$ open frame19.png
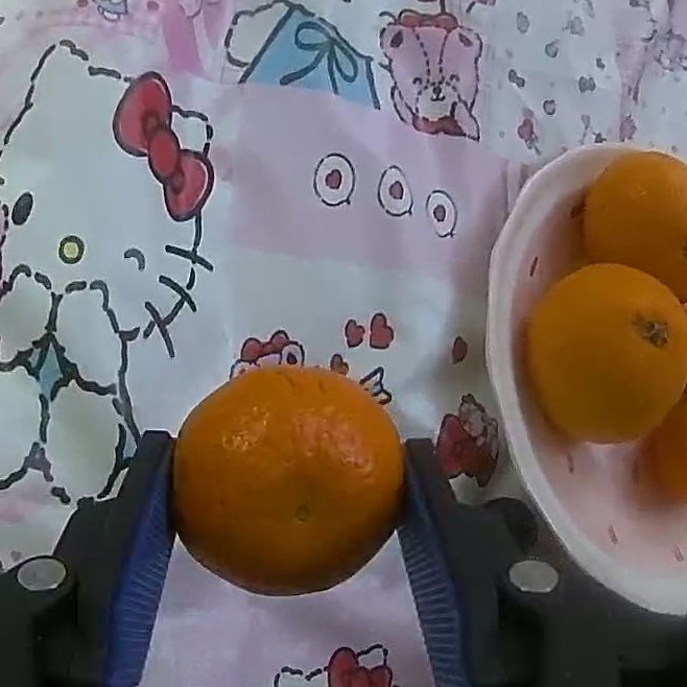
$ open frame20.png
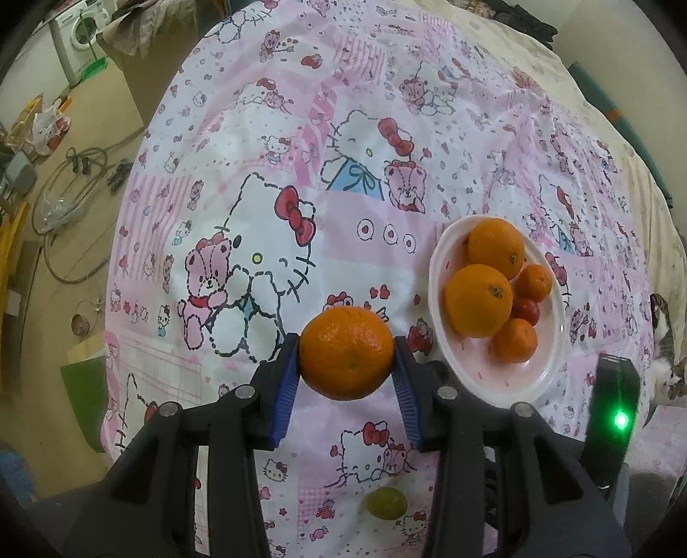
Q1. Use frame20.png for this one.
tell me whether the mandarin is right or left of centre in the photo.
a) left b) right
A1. b

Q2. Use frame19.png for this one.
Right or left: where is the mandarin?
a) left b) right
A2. b

